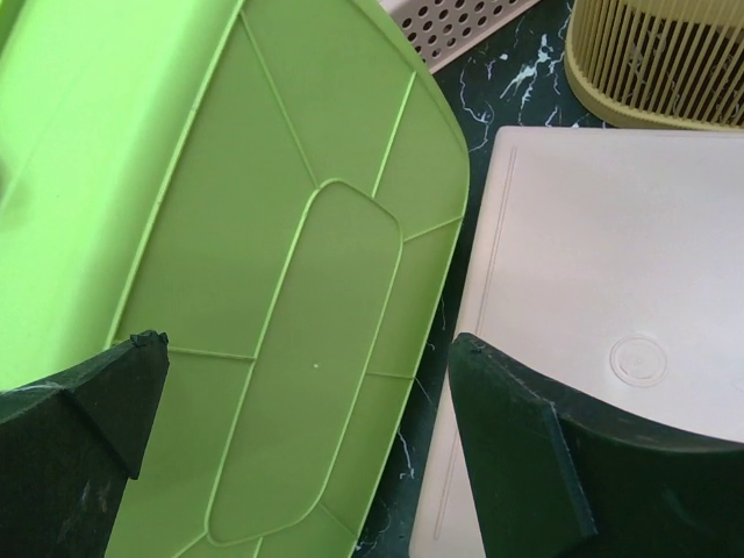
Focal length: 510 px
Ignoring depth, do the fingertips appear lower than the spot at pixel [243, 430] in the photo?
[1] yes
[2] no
2
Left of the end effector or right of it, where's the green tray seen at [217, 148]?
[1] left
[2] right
1
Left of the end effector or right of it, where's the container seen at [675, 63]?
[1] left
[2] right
2
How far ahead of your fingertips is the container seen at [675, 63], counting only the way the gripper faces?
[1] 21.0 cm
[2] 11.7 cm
1
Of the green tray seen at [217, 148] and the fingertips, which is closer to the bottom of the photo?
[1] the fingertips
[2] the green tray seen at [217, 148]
1
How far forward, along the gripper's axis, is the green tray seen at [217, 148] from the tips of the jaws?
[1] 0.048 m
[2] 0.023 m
1
